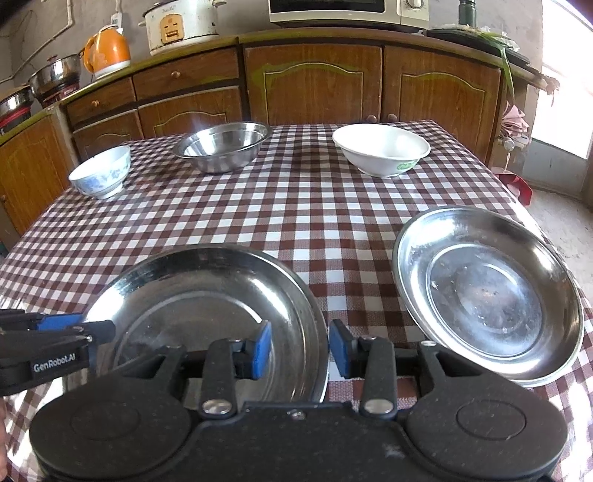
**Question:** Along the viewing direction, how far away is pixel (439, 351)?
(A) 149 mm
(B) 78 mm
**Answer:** B

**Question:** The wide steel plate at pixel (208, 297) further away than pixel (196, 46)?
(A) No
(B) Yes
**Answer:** A

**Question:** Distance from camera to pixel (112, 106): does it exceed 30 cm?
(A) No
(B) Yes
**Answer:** B

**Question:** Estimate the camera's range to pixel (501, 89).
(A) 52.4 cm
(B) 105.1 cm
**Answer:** A

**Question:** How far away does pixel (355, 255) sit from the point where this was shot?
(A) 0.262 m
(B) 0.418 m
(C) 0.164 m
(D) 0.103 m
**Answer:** A

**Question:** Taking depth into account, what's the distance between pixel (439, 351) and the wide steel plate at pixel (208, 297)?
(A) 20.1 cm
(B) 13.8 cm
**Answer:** A

